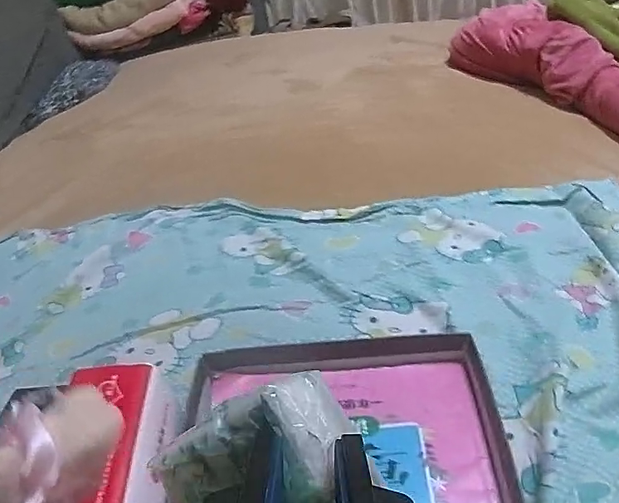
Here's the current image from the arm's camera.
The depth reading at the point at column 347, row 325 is 18.9 inches.
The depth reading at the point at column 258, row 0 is 97.9 inches.
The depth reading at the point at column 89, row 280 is 23.3 inches.
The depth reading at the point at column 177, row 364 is 18.1 inches.
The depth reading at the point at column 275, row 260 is 22.7 inches.
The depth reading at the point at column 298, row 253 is 22.5 inches.
